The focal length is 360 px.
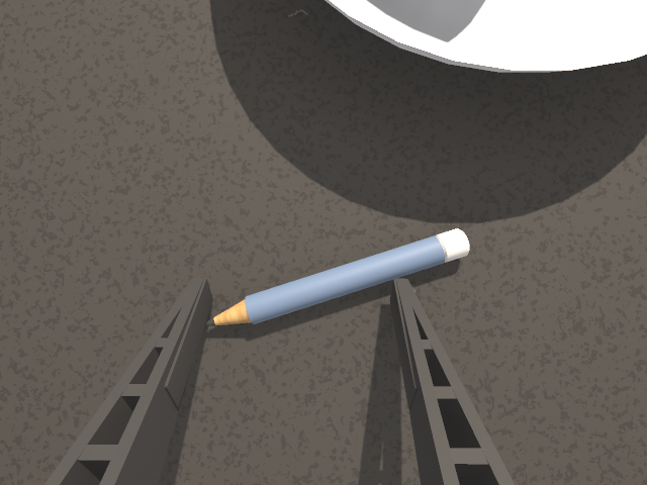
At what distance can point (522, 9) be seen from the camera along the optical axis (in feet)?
0.470

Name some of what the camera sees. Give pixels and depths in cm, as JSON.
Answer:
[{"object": "pen", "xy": [346, 279], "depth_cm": 12.7}]

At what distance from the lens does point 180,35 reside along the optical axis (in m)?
0.149

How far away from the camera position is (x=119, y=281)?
138 millimetres

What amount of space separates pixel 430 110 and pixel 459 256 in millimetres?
60

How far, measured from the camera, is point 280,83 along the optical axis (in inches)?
5.75

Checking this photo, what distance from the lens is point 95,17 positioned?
0.150 m

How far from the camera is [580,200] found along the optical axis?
0.140 m

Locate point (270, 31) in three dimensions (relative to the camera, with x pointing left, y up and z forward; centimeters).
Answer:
(2.2, 8.8, 14.8)

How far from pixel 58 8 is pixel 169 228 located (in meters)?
0.107

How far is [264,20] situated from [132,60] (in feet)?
0.186

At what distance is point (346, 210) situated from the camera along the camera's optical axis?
0.460 ft

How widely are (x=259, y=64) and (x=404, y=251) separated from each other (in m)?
0.096

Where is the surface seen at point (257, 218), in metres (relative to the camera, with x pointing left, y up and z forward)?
(0.026, 0.009, 0.140)

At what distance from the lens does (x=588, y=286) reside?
0.136m
